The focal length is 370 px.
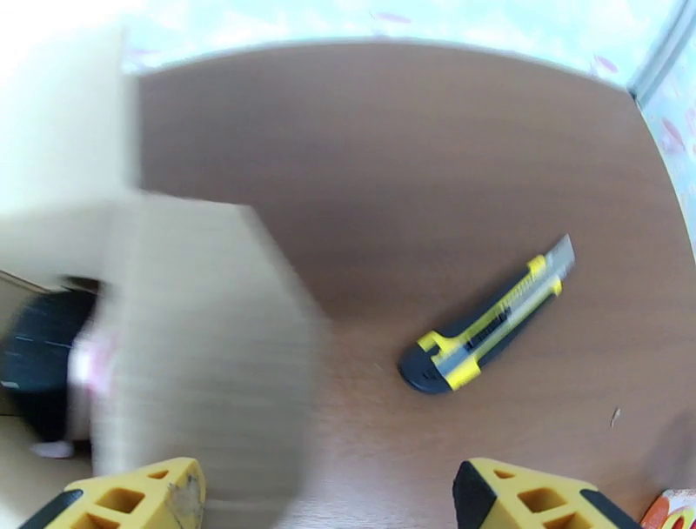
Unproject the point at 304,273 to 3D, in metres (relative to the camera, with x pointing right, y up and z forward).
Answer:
(-0.022, 0.013, 0.263)

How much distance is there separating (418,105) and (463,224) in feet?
0.417

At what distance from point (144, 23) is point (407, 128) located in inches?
14.28

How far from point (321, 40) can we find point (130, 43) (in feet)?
0.868

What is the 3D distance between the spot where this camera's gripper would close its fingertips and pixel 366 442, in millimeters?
150

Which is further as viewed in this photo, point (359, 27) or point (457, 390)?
point (359, 27)

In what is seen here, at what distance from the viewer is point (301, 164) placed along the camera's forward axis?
288 millimetres

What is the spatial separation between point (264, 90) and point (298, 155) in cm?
9.7

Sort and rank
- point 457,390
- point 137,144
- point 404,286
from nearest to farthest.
point 457,390 → point 404,286 → point 137,144

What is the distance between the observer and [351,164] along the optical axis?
0.935 feet

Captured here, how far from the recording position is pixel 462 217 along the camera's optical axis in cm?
26.8

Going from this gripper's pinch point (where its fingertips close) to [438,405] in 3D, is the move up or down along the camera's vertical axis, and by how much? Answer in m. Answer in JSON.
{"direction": "down", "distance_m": 0.028}

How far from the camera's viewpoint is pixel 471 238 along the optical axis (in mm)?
263

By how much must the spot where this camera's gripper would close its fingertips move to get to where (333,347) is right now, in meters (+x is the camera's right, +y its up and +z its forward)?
(-0.004, 0.011, 0.158)

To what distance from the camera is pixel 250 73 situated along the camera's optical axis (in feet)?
1.068

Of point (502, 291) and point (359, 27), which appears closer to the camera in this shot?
point (502, 291)

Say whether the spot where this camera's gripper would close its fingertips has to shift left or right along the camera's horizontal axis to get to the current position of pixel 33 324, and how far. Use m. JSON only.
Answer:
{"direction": "left", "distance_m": 0.196}

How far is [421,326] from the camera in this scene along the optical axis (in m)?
0.248

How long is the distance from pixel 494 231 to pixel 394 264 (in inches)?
3.40

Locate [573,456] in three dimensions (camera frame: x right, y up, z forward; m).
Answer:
(0.184, -0.127, 0.213)

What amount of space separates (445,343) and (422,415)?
5.2 centimetres

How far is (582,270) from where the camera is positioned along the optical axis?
251 millimetres

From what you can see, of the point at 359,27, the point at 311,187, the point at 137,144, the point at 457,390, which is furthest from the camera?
the point at 359,27

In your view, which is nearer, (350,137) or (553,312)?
(553,312)

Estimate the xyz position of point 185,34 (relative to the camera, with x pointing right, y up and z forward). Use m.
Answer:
(-0.192, 0.329, 0.344)

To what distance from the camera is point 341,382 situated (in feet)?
0.793

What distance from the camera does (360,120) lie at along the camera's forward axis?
0.298 m
